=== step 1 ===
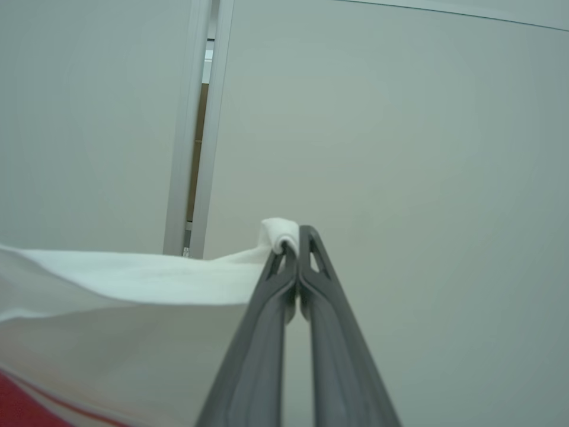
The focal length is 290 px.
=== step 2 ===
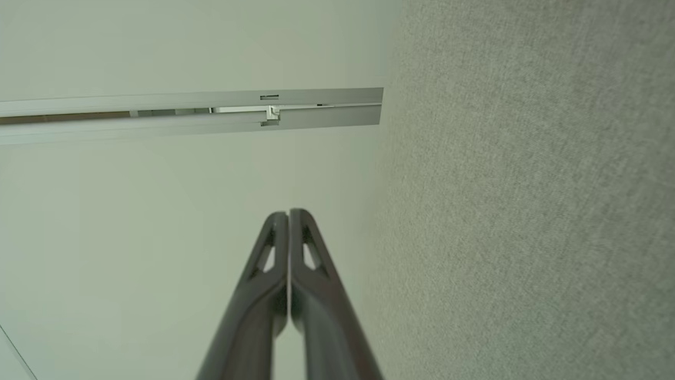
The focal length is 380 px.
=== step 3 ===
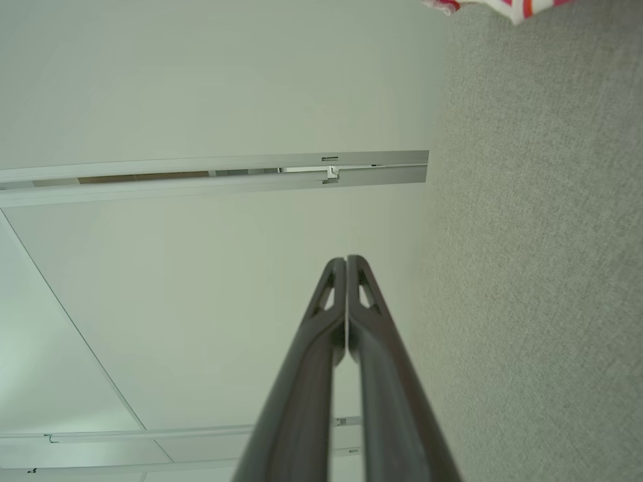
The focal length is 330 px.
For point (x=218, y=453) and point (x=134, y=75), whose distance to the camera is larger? Point (x=218, y=453)
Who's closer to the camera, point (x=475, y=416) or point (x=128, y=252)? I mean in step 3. Point (x=475, y=416)
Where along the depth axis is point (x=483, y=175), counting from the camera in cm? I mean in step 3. Around 24.8 centimetres
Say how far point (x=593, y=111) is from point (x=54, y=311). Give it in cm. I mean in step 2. Around 117.2 centimetres
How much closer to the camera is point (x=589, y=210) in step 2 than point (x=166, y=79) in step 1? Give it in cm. 43.6 centimetres
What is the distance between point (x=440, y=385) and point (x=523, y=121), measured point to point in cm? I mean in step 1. Around 57.3 centimetres
